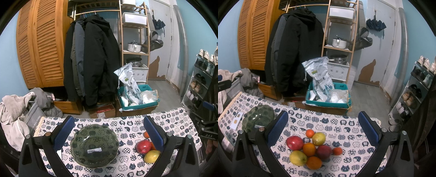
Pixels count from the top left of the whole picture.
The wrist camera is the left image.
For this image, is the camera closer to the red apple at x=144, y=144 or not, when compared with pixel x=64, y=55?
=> yes
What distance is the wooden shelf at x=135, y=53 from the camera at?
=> 75.7 cm
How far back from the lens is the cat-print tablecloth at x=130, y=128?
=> 45.0 cm
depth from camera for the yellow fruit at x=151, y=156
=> 24.7 cm
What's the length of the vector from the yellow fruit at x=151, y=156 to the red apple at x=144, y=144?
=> 7.8 cm
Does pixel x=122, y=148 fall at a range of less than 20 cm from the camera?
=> no
